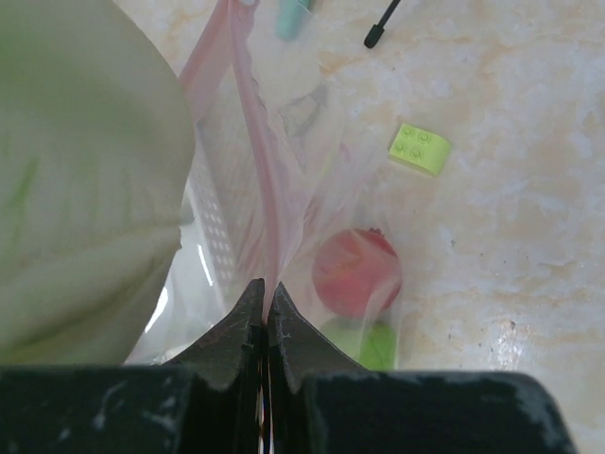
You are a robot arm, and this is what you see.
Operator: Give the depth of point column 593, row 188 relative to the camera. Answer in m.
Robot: 0.358 metres
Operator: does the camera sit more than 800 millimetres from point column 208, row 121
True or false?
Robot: False
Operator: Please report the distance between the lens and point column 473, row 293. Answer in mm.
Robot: 369 millimetres
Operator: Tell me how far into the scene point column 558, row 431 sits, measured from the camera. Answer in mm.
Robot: 32 millimetres
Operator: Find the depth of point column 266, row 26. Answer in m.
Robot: 0.451 metres
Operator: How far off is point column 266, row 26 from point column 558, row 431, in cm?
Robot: 48.5 centimetres
